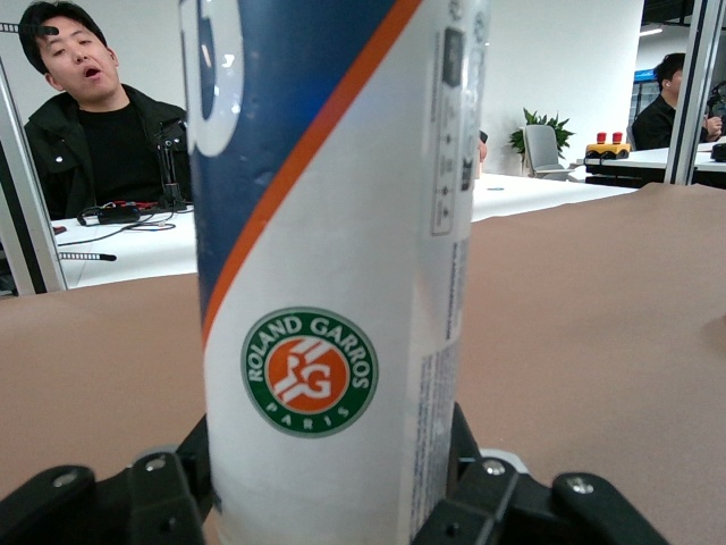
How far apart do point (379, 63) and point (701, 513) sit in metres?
0.234

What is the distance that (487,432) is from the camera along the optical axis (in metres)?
0.250

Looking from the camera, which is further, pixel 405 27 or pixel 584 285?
pixel 584 285

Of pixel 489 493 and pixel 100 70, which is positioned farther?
pixel 100 70

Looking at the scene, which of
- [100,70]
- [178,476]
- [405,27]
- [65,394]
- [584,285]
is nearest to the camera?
[405,27]

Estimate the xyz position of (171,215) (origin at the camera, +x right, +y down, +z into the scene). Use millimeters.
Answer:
(-486, -155, 1096)

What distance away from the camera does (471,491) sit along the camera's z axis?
9.3cm

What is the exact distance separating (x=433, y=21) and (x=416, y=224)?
3.5 centimetres

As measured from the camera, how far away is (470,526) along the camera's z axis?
8.1 centimetres

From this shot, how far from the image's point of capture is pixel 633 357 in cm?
32.1

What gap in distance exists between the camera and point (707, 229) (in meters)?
0.651

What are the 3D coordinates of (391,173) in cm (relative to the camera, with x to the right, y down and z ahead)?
(0.5, -1.9, 8.0)

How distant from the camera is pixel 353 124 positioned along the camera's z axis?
0.077 meters

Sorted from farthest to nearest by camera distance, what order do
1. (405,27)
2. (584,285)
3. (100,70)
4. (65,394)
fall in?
(100,70), (584,285), (65,394), (405,27)

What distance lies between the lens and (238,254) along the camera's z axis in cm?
8.7

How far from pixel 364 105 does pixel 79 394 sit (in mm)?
325

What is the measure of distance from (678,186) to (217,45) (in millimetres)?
1187

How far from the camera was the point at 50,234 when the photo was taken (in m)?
0.492

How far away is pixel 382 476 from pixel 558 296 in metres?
0.389

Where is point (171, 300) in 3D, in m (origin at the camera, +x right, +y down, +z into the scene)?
(-0.209, 0.025, 0.472)

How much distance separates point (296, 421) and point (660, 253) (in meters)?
0.608

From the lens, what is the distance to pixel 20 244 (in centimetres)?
47.4
